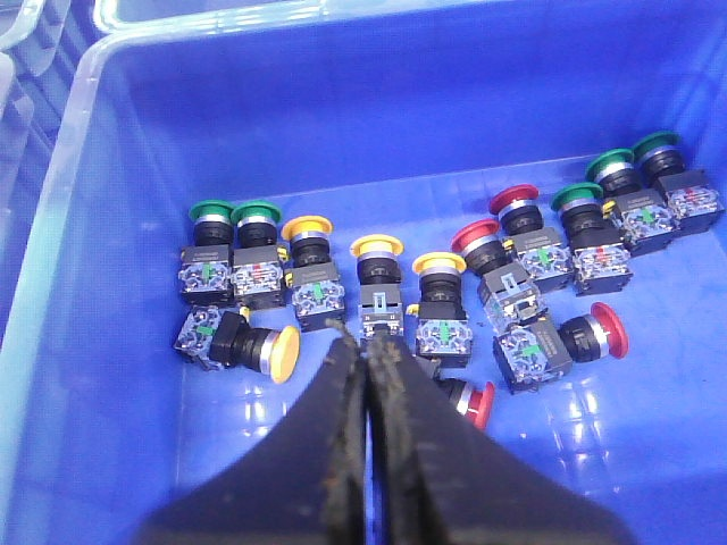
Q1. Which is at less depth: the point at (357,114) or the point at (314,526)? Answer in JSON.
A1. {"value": "point at (314,526)"}

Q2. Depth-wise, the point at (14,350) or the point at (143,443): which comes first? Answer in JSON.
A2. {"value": "point at (14,350)"}

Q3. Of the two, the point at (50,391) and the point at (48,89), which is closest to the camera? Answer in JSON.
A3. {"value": "point at (50,391)"}

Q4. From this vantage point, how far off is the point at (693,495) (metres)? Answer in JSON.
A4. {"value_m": 0.327}

